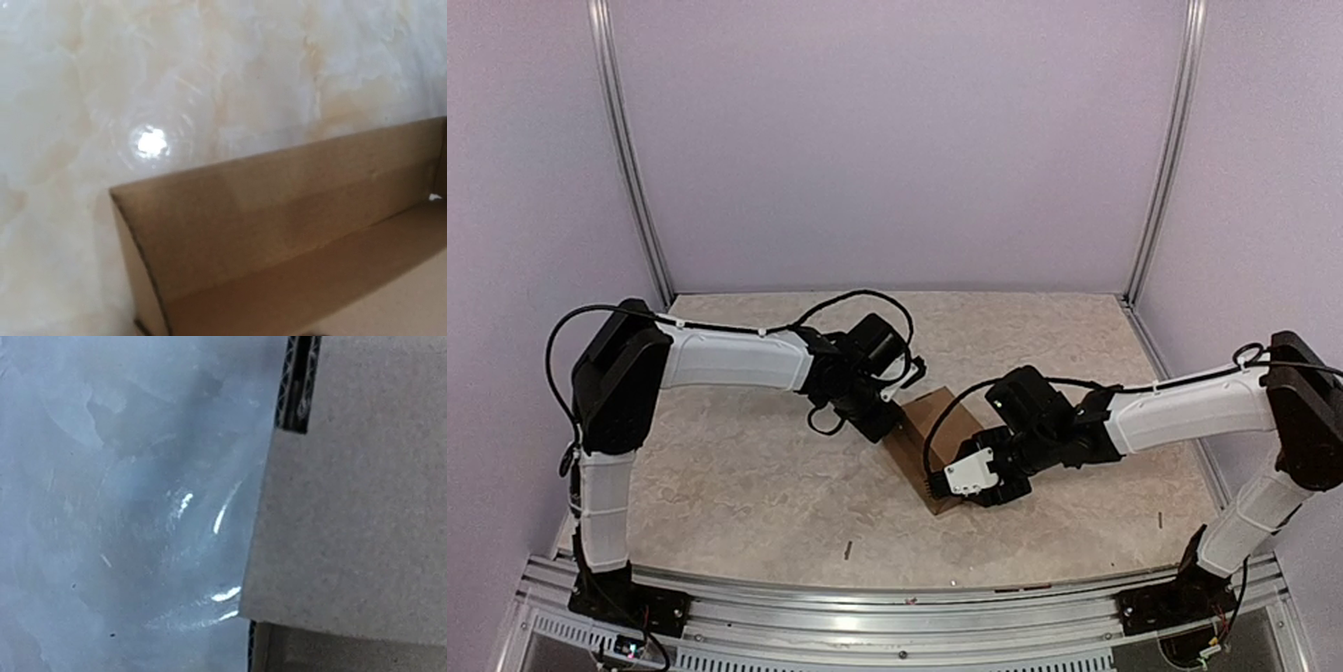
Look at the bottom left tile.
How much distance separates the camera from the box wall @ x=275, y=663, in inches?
I'd say 4.3in.
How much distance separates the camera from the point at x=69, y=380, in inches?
I'd say 5.1in.
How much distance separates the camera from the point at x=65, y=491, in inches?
I'd say 5.1in.
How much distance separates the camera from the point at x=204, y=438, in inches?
I'd say 4.9in.
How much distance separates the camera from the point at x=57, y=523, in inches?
I'd say 5.1in.
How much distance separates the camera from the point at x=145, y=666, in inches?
I'd say 5.0in.
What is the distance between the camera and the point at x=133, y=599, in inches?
I'd estimate 5.0in.
